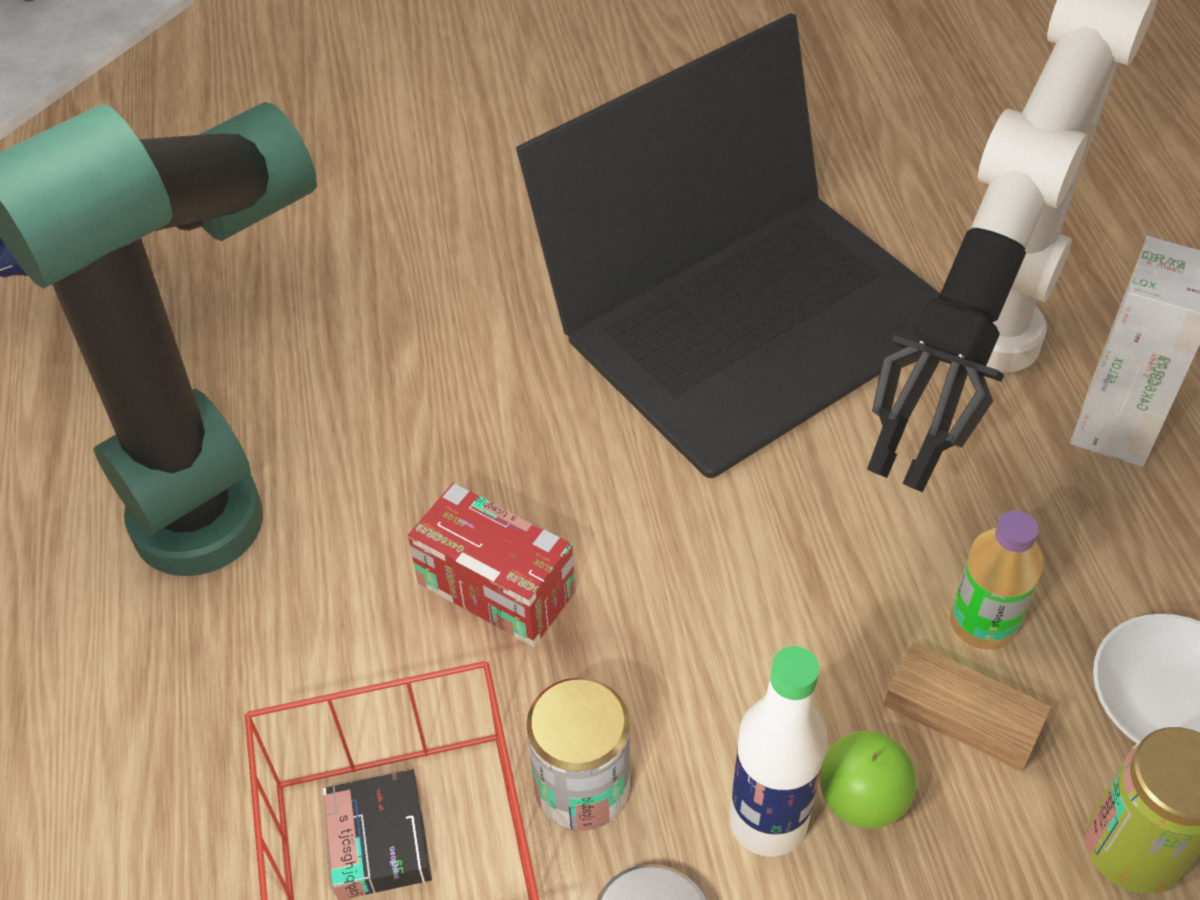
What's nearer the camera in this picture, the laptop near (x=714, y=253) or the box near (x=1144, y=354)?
the box
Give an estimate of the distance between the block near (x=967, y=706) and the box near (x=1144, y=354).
~13.2 in
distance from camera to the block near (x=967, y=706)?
~43.5 in
